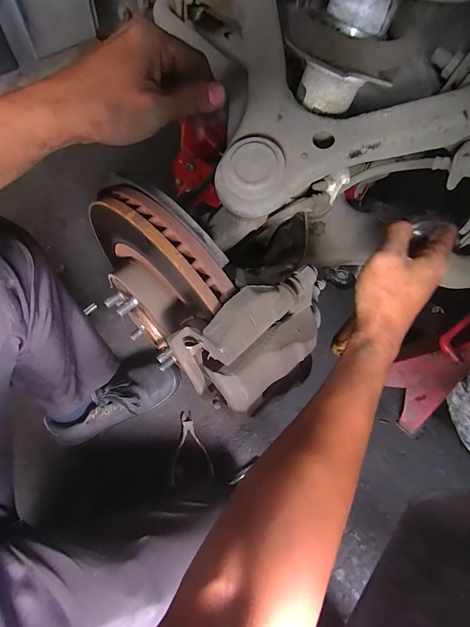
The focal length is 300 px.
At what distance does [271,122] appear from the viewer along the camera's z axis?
0.305 m

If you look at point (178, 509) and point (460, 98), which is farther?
point (178, 509)

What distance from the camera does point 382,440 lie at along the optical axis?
69.1 centimetres

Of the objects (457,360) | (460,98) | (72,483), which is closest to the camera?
(460,98)

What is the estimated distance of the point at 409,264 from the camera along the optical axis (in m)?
0.278

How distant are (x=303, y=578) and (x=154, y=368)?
52.9 centimetres

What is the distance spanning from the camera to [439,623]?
0.868ft

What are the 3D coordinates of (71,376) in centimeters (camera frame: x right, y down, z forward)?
(-26.4, 10.3, 45.4)

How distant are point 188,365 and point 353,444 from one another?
0.526 feet

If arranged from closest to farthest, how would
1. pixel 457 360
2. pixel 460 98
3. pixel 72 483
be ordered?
pixel 460 98
pixel 457 360
pixel 72 483

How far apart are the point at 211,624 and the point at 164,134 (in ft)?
3.095

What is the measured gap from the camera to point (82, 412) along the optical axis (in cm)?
52.6

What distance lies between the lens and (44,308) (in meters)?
0.338

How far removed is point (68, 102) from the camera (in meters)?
0.224

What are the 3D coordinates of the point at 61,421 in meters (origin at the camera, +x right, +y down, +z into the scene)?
(-0.327, 0.204, 0.524)

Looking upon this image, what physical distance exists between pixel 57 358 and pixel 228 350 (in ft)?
0.949

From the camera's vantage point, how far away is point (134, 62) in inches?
9.09

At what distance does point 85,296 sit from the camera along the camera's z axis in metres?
0.763

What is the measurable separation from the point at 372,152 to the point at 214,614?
1.274 feet

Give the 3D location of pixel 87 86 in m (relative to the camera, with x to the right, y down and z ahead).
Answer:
(-0.108, -0.162, 0.219)

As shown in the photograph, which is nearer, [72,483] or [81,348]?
[81,348]

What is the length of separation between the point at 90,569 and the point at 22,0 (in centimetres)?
79.9

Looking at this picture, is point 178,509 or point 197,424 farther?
point 197,424
